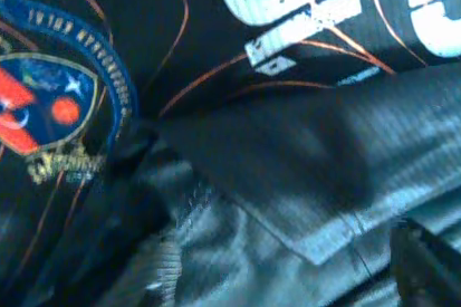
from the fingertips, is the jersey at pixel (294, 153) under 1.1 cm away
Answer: no
